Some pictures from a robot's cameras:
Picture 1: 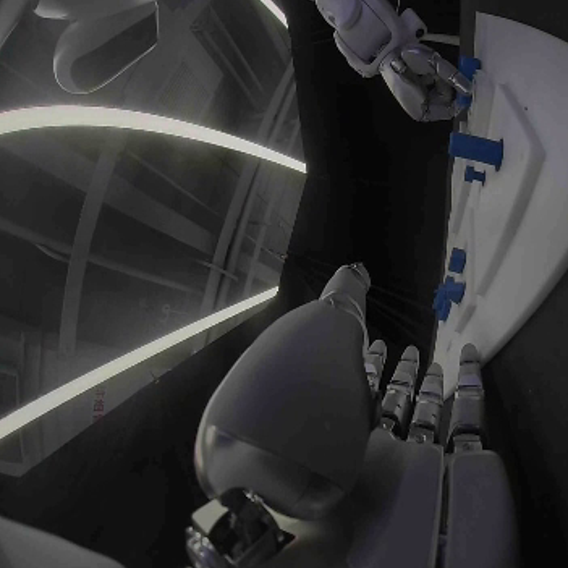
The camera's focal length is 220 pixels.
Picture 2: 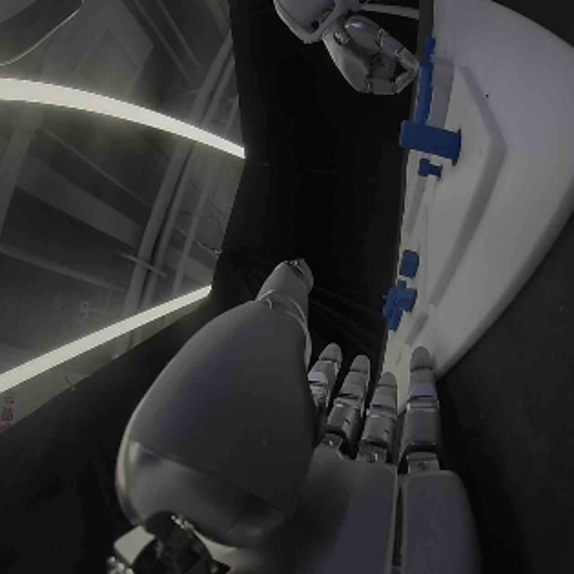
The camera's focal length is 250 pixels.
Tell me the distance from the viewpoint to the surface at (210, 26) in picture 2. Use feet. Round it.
About 8 feet.
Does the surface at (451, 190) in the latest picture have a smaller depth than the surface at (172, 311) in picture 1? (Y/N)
Y.
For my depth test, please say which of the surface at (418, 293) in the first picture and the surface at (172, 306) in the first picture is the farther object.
The surface at (172, 306) in the first picture.
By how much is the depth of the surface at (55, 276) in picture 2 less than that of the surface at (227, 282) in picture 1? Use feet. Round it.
4 feet.
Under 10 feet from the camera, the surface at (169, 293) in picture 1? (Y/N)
Y.
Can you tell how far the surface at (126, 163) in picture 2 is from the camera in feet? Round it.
About 6 feet.
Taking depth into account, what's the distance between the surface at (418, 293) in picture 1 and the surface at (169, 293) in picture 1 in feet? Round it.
About 8 feet.
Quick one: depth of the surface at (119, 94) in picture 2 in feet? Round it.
About 6 feet.
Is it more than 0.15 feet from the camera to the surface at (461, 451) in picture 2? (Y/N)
Y.
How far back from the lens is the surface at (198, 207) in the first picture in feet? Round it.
About 8 feet.
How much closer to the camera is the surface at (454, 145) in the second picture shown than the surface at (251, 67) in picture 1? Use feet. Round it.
8 feet.
